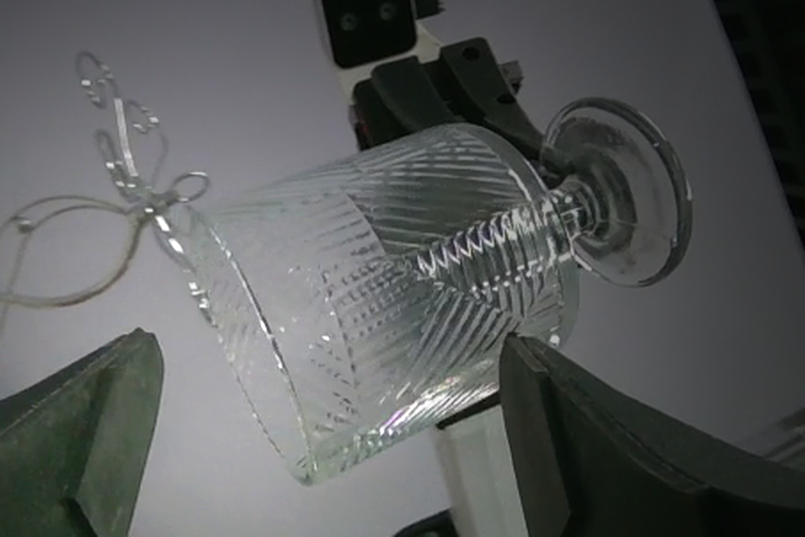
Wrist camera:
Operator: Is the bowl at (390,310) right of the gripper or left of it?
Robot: Right.
